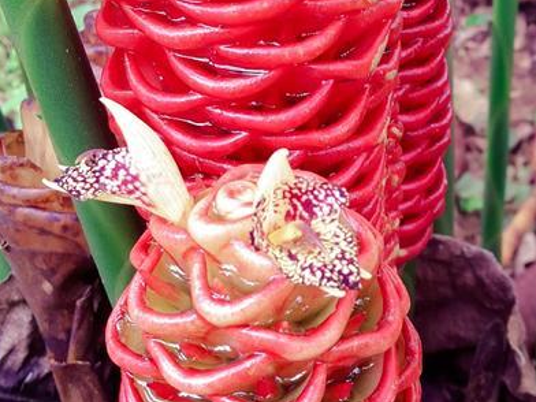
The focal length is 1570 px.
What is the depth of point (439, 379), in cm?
61.6
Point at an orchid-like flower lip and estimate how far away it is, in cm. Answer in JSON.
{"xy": [130, 171], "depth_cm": 39.1}
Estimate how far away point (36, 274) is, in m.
0.490
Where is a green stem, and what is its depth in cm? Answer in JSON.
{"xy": [503, 55], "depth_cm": 68.0}
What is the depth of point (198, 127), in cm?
41.5
